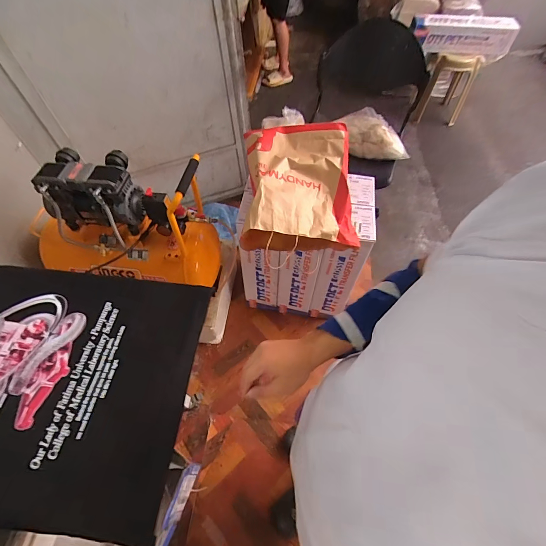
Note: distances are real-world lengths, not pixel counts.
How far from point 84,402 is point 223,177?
152.5cm

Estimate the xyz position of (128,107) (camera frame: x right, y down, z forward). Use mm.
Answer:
(-632, -722, 1354)

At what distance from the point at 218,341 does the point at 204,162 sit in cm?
96.5

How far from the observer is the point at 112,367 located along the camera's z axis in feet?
1.74

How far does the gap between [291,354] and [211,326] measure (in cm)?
90.0

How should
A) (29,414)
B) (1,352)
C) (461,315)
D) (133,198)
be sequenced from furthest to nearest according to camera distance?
1. (133,198)
2. (1,352)
3. (29,414)
4. (461,315)

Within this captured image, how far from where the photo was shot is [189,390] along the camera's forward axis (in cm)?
137.8

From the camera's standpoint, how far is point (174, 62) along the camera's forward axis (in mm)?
1264

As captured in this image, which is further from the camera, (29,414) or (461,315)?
(29,414)

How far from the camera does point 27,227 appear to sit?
1211mm

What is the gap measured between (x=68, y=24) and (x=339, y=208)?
44.28 inches

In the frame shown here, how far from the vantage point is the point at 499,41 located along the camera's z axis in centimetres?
203.1

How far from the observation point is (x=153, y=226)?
3.661ft

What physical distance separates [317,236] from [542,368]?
0.73 m

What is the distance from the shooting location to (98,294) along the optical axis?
60.1 centimetres

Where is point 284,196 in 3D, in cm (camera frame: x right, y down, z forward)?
(3.3, -21.7, 87.8)

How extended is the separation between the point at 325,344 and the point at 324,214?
0.54 metres

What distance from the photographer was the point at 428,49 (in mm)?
2057

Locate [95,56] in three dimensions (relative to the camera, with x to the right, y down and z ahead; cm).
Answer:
(-66.9, -81.5, 116.6)

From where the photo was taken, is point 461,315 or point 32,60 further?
point 32,60

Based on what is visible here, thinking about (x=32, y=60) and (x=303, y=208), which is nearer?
(x=303, y=208)

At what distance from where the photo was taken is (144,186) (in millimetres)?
1588

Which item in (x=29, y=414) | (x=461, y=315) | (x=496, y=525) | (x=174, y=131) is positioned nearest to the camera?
(x=496, y=525)
